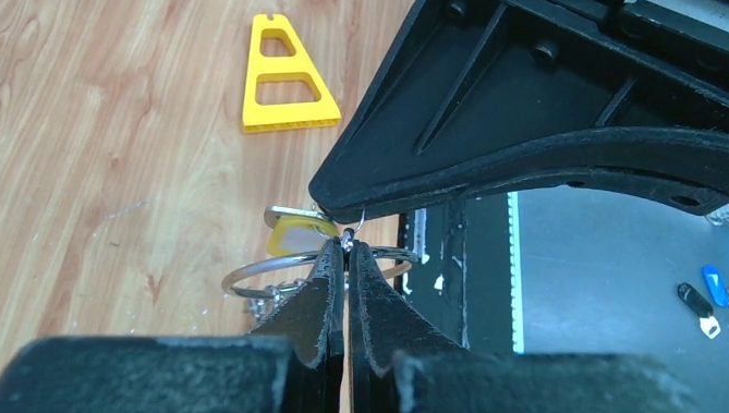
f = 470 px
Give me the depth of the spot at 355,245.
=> Maybe 13.9 centimeters.
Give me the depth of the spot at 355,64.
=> Maybe 50.7 centimeters.
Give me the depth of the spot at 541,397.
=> Maybe 3.3 centimeters.
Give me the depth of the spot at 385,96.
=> Maybe 14.7 centimeters.
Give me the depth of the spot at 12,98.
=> Maybe 37.8 centimeters.
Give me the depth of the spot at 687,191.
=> Maybe 13.1 centimeters.
